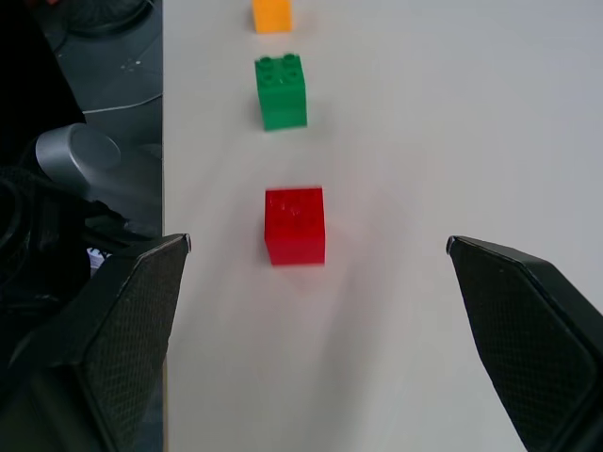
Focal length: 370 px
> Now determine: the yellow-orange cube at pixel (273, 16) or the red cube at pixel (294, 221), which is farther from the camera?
The yellow-orange cube
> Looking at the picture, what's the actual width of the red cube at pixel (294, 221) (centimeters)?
3.0 cm
